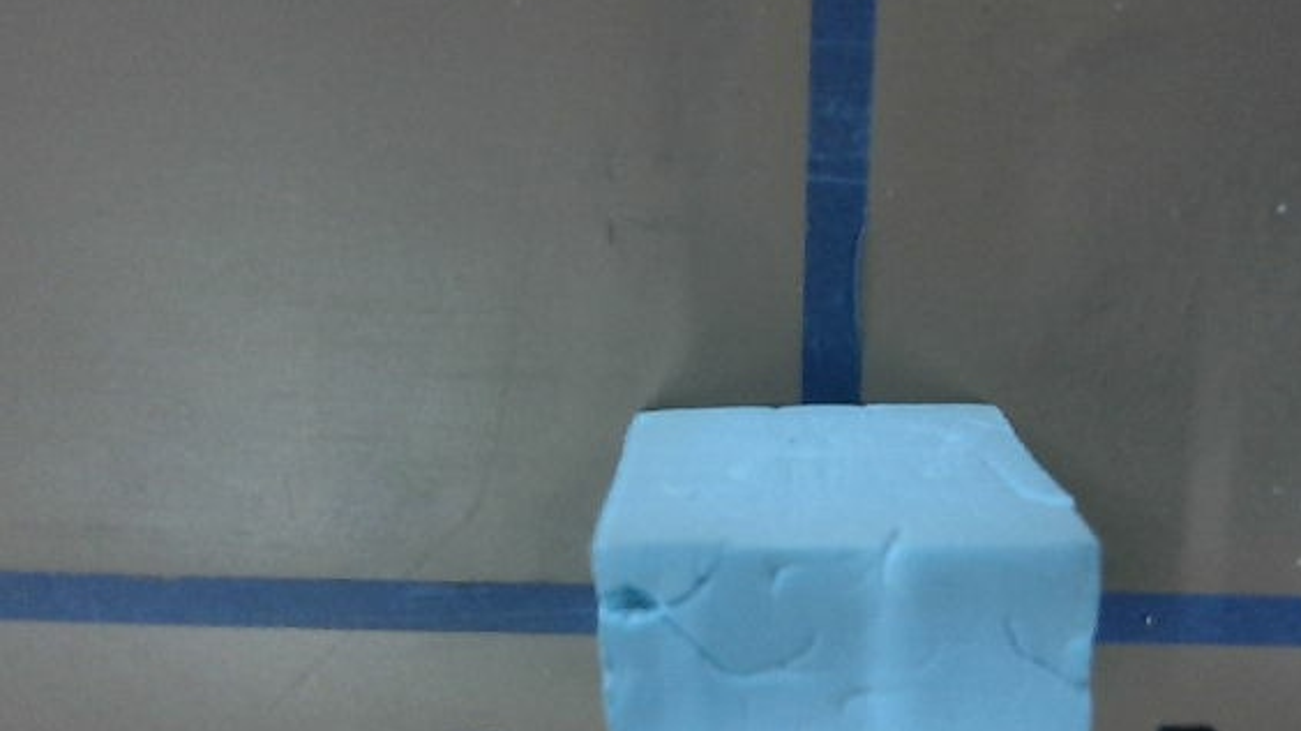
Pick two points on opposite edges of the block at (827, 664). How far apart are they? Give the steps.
Actual size: about 5.8 cm
Edge pixels: (603, 664), (1089, 664)
Size in pixels = 1089 - 603 = 486 px
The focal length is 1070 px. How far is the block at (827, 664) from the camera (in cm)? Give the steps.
Distance from the camera = focal length * actual size / size in pixels = 1070 * 5.8 / 486 = 12.8 cm
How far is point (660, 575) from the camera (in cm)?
12.7
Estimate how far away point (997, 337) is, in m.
0.179
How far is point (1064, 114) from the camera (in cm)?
17.0
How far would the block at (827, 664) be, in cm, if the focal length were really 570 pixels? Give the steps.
Distance from the camera = focal length * actual size / size in pixels = 570 * 5.8 / 486 = 6.8 cm
